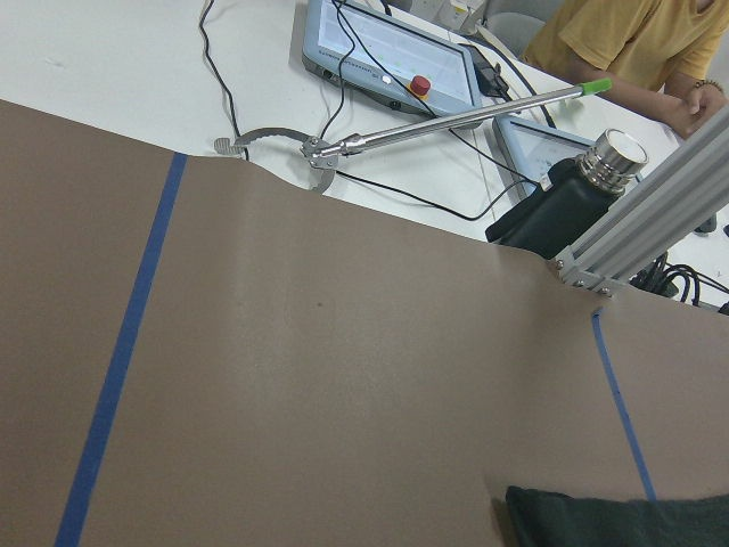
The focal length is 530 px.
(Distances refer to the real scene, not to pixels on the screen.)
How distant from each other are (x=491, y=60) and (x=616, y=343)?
70.2 centimetres

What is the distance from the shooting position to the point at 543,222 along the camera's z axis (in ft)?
1.742

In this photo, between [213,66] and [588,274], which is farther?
[213,66]

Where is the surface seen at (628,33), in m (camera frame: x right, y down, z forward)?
(0.608, -0.562, 1.221)

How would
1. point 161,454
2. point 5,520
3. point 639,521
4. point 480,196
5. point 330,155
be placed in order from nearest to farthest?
point 5,520 < point 161,454 < point 639,521 < point 330,155 < point 480,196

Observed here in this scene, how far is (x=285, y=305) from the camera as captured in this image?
1.237ft

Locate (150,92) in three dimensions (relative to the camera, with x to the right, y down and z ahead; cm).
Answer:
(-24.5, -21.0, 60.6)

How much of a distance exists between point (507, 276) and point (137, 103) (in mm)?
441

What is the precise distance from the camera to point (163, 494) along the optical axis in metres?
0.277

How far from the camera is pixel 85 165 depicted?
37.8 centimetres

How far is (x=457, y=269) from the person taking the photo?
475 mm

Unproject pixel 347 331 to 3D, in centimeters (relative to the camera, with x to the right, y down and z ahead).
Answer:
(-1.2, 4.0, 38.7)

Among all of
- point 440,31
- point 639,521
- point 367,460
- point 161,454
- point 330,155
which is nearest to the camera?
point 161,454

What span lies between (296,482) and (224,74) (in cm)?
54.8

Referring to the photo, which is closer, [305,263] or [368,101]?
[305,263]

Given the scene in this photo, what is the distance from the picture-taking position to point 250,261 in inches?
15.23

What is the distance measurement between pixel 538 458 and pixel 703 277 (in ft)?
2.173

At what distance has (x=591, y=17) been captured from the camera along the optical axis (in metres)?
1.228

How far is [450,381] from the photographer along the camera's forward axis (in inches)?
15.66

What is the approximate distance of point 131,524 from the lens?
0.263 metres

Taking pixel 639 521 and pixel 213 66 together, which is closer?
pixel 639 521

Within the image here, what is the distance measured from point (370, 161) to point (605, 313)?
34.4 cm

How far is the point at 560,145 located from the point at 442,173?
266 mm
